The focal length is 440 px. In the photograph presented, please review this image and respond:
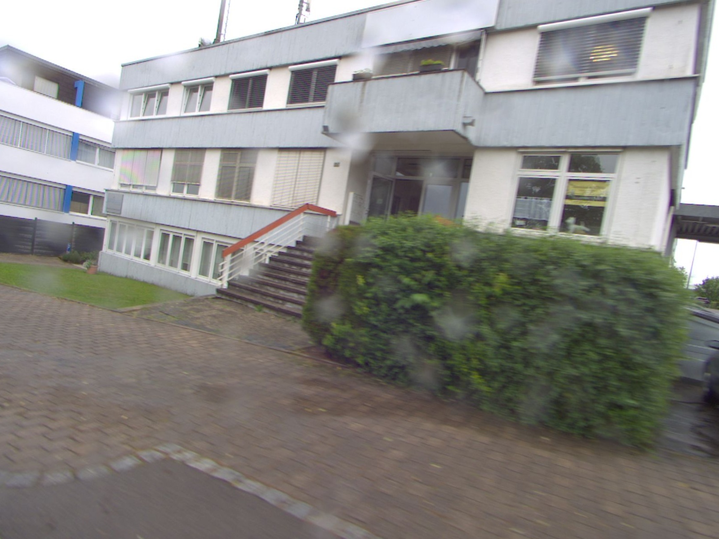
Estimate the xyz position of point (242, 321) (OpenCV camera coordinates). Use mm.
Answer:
(-2200, 949, 8264)

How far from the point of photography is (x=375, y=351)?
602 cm

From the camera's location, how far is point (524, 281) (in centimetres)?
518

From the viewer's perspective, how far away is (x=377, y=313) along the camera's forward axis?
6.02 m

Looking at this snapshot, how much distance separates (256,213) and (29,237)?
618 inches

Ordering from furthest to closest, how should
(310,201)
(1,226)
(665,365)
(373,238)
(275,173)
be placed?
(1,226) > (275,173) > (310,201) > (373,238) > (665,365)

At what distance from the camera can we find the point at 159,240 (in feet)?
63.8

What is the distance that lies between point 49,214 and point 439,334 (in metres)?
29.6

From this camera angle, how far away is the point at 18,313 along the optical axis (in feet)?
24.4

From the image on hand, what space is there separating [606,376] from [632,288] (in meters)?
0.92

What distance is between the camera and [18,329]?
6289 mm

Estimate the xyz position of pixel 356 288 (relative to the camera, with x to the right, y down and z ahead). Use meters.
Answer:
(-0.05, 0.25, 6.11)

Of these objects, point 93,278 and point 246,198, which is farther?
point 93,278

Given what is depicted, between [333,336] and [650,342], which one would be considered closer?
[650,342]

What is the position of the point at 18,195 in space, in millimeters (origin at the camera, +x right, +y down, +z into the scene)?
(-20164, -4202, 25638)

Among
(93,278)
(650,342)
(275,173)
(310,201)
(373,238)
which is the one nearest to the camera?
(650,342)

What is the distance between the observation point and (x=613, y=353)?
4.67 m

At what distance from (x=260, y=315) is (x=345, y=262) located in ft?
11.3

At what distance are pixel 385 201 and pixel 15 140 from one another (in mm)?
22831

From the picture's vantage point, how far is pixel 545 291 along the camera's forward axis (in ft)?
16.5

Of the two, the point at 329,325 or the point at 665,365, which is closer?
the point at 665,365

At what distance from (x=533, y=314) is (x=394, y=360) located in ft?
5.95

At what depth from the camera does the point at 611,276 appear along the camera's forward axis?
4.74m
